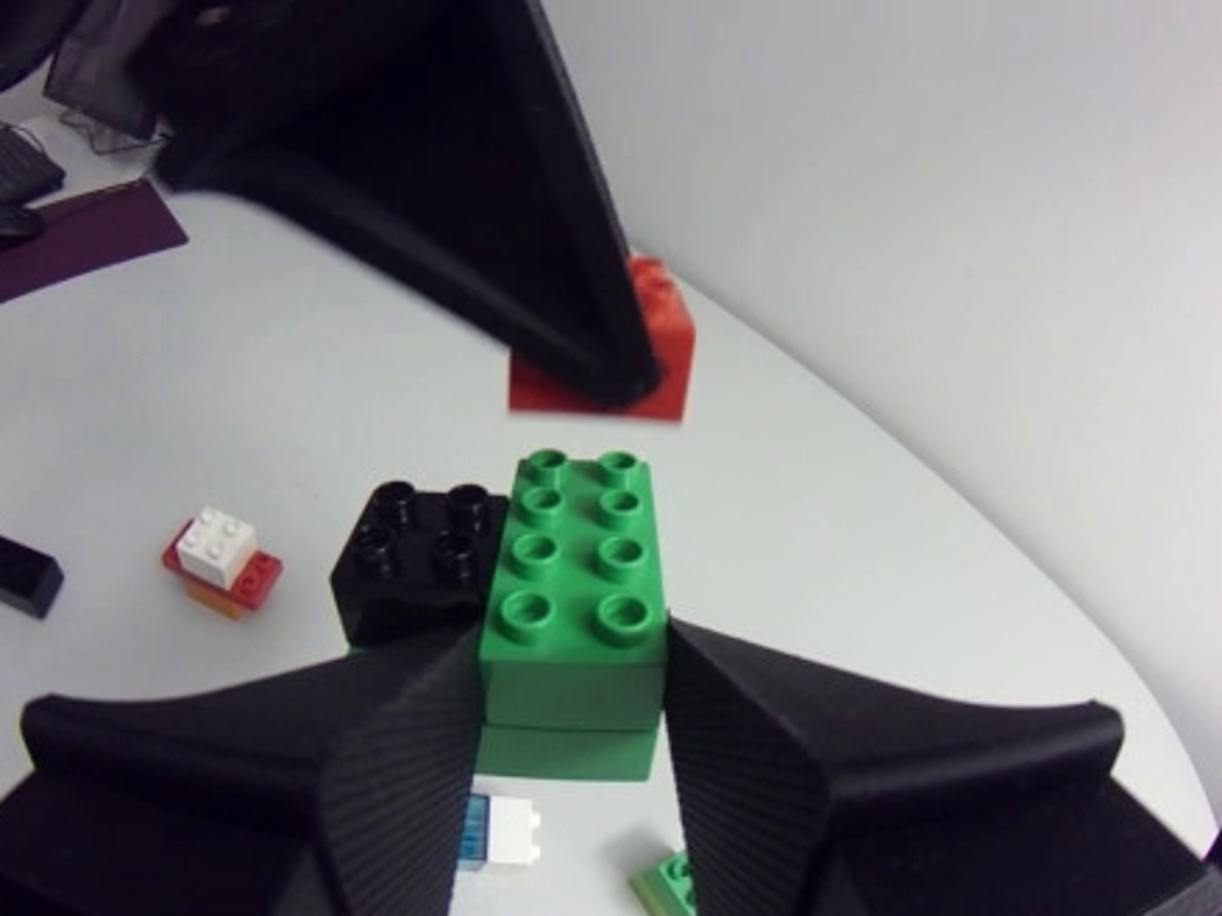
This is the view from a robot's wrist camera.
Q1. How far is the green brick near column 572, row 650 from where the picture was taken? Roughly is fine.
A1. 4 in.

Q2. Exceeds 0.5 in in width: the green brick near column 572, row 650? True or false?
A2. true

